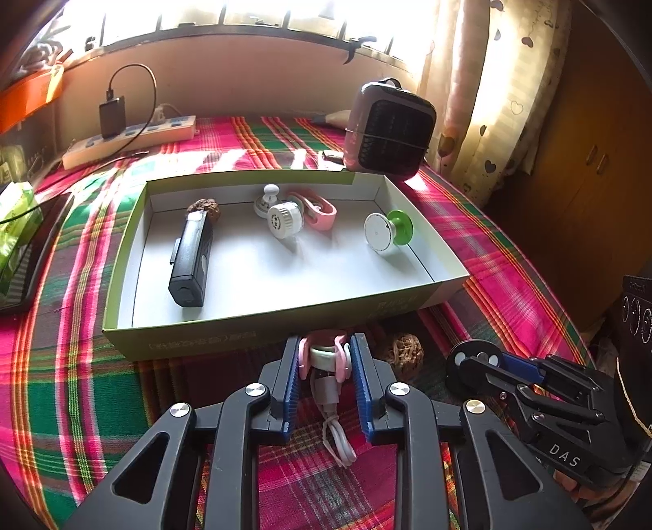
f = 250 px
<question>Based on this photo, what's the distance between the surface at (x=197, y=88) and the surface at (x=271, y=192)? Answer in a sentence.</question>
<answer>Measured in 3D, the distance from the surface at (x=197, y=88) to the surface at (x=271, y=192) is 43.3 centimetres.</answer>
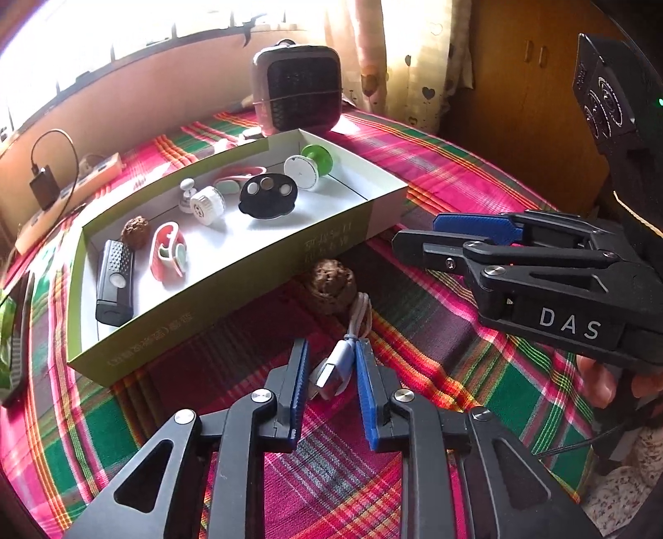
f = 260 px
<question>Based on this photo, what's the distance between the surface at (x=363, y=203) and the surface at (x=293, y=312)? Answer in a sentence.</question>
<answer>Measured in 3D, the distance from the surface at (x=363, y=203) to the surface at (x=293, y=312) is 7.6 centimetres.</answer>
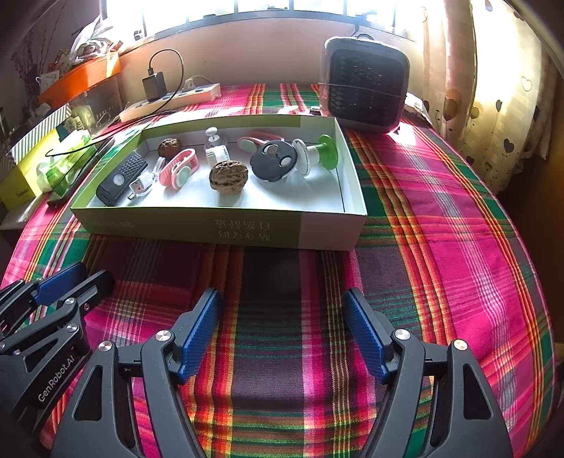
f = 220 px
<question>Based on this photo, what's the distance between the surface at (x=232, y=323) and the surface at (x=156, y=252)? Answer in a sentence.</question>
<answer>Measured in 3D, the distance from the surface at (x=232, y=323) to the surface at (x=156, y=252) is 8.2 centimetres.</answer>
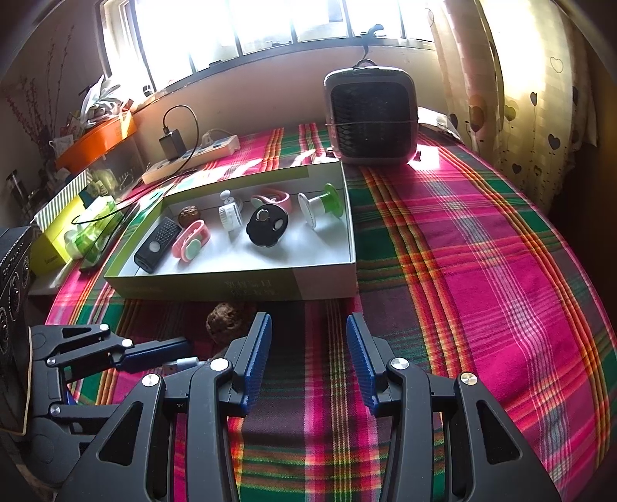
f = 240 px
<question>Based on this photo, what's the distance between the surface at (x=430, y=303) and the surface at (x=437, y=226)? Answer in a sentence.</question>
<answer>Measured in 3D, the distance from the surface at (x=430, y=303) to the surface at (x=437, y=226) is 8.7 centimetres.</answer>
